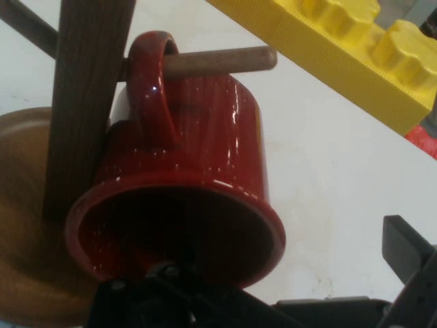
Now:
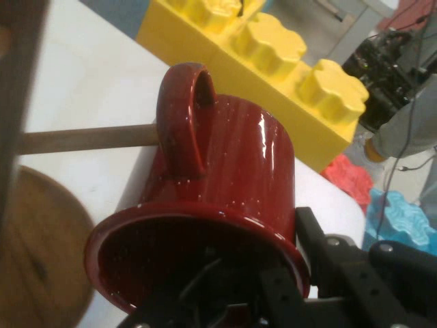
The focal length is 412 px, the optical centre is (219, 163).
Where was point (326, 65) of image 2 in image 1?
[403, 26]
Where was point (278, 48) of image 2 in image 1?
[349, 9]
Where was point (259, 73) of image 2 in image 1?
[329, 36]
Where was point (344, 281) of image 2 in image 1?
on the gripper
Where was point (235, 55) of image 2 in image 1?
[303, 18]
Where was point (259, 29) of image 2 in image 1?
out of view
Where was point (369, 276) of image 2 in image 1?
on the gripper
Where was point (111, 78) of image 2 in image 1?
[180, 34]
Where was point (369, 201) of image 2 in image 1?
out of view
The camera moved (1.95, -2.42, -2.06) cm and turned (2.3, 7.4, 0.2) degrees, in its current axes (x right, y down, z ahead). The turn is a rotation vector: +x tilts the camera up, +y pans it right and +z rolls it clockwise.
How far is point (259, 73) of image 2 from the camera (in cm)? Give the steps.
Match in image 1: (329, 36)
Lens distortion: small
With the camera's turn undone = (329, 36) rotated by (-2.3, -7.4, -0.2) degrees = (272, 57)
Disparity in y = 57 - 73 = -16 px
Pixels from centre = 57 - 163 = -106 px
Depth = (focal length * move down - pixels from centre * move ahead) / disparity = (412 * (-2.42) - (-106) * (-2.06)) / (-16) = (-997.04 - 218.36) / (-16) = -1215.4 / (-16) = 76.0 cm
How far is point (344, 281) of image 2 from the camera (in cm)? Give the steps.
Match in image 1: it moves with the camera, so can't triangulate
Estimated depth ≈ 11.4 cm
